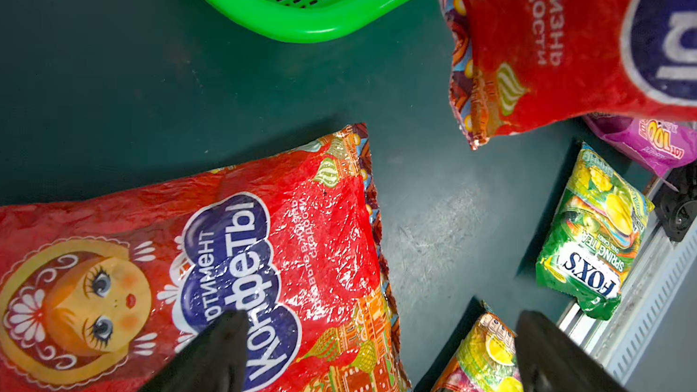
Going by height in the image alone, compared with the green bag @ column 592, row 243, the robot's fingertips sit lower.
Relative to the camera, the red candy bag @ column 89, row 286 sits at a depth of 0.16 meters.
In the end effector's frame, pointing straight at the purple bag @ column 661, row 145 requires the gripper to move down.
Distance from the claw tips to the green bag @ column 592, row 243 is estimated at 0.33 meters.
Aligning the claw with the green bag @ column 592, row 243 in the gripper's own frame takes 0.22 meters to the right and 0.15 meters down.
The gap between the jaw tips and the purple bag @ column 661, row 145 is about 0.39 meters.
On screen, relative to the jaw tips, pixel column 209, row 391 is lower.
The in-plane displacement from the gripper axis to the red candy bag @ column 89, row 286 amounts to 0.15 meters to the left and 0.04 meters down.
